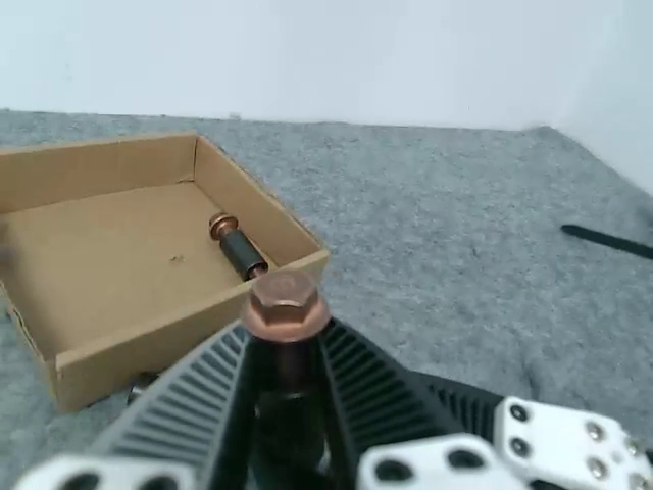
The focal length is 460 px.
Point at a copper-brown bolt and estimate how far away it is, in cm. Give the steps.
Location: (284, 310)
Endpoints: (244, 306), (327, 306)
Size in pixels = 327 − 244 = 83 px
Real size ≈ 2.0 cm
Distance = focal length × real size ÷ size in pixels = 460 × 2.0 ÷ 83 = 11.1 cm
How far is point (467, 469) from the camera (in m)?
0.073
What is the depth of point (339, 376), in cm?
9.7
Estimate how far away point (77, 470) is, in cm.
7.0
